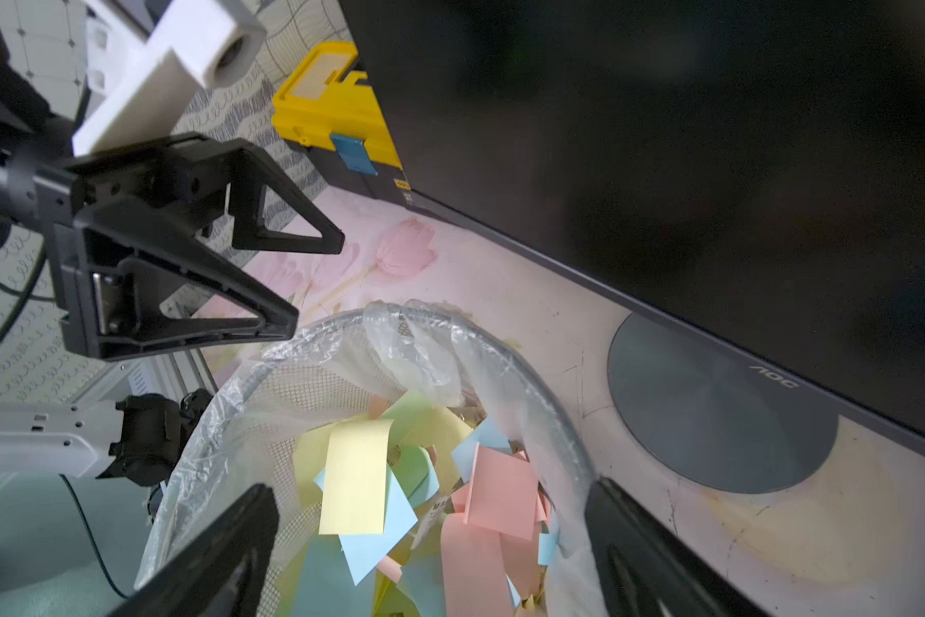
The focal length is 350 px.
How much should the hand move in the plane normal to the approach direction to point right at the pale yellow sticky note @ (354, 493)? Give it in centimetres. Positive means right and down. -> [-5, 13]
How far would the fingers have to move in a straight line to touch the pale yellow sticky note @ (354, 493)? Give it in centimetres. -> 17
